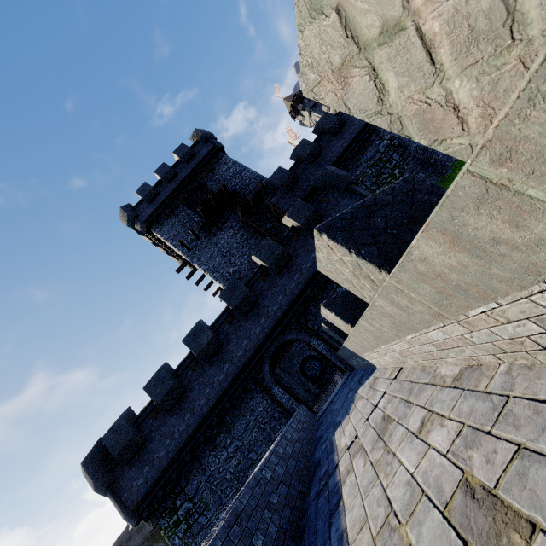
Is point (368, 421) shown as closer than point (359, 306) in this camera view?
Yes

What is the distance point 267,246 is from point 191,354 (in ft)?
23.7

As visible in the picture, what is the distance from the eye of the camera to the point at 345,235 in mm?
3051

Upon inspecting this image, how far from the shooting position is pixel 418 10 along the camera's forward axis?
94 centimetres

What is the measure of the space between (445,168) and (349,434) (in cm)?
1990

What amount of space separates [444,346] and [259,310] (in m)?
12.4

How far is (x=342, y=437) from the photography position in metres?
5.71

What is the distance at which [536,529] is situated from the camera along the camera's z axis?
3.73 feet

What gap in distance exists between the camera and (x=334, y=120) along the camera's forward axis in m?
21.0

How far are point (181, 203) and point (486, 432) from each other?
84.4 feet

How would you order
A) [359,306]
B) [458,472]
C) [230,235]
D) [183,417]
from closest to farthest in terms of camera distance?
[458,472]
[359,306]
[183,417]
[230,235]

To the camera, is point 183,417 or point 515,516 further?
point 183,417

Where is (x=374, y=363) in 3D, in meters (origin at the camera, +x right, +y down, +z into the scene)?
(2.57, 2.29, 6.94)

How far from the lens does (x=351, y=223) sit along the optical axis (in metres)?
3.08

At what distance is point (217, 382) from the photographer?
13938mm

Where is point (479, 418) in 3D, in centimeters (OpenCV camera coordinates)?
(146, 102, 192)

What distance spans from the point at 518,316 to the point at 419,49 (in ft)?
4.72

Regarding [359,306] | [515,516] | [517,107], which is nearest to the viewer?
[517,107]

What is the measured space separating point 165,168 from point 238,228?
9.42m

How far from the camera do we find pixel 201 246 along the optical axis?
22.7 m

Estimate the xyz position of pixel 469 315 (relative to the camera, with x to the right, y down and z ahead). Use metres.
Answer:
(1.33, 0.29, 1.85)

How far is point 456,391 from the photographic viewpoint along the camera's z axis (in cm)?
250

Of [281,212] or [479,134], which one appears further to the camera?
[281,212]
